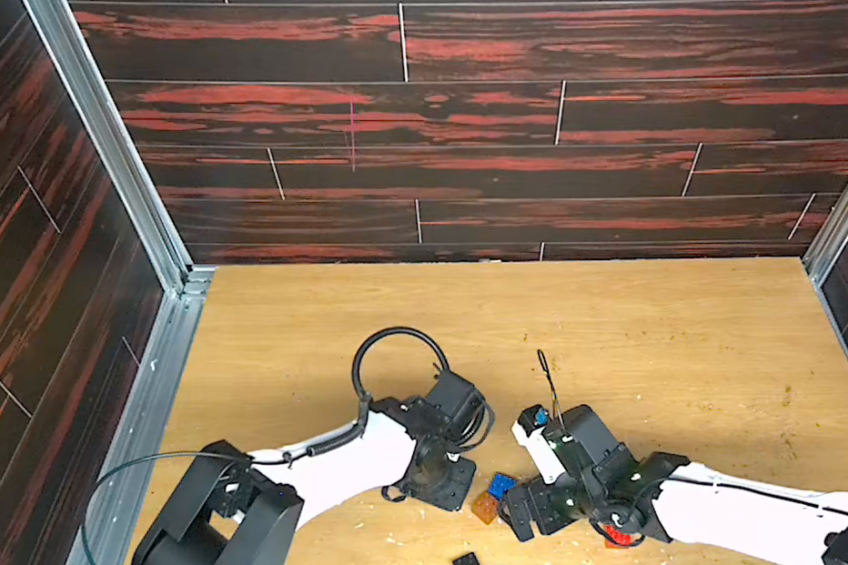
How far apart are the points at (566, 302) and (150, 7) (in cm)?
76.7
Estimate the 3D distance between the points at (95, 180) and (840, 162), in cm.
117.4
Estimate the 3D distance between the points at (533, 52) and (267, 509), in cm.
71.6
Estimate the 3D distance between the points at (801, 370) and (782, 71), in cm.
46.7
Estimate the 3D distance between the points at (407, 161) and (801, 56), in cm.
58.7
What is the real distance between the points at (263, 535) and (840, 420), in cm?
91.5
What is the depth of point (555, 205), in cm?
114.4
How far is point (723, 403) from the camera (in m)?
1.051
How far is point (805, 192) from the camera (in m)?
1.132
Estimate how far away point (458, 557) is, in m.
0.891
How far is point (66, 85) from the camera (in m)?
0.932
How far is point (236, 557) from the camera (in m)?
0.475
